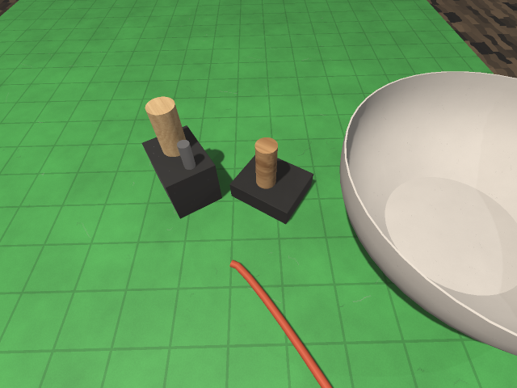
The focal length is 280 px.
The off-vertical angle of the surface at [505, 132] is 30°.
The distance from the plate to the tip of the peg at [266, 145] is 0.05 m.
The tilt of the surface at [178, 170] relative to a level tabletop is 0°.
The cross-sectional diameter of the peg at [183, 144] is 0.01 m.
